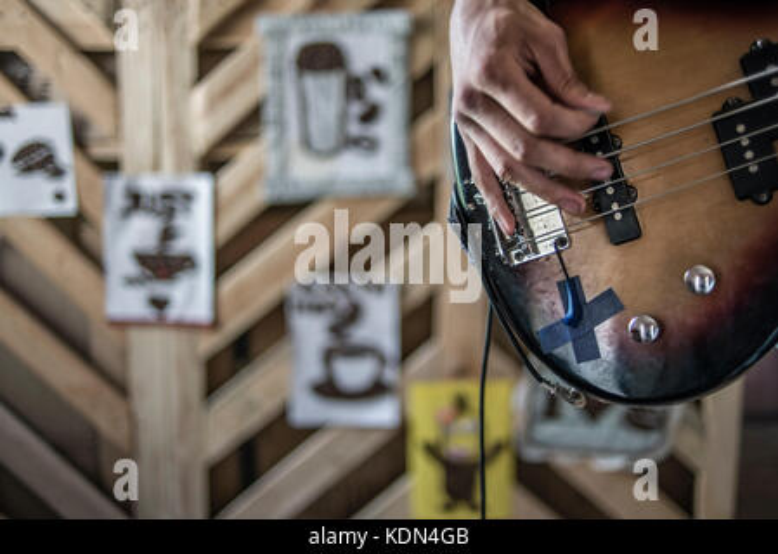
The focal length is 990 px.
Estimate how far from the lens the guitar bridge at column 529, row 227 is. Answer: Roughly 0.9 m.
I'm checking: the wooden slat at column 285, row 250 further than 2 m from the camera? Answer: no
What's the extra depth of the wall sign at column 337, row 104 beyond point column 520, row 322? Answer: I'd say 0.4 m.
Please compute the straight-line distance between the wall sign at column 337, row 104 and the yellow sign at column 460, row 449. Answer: approx 0.5 m
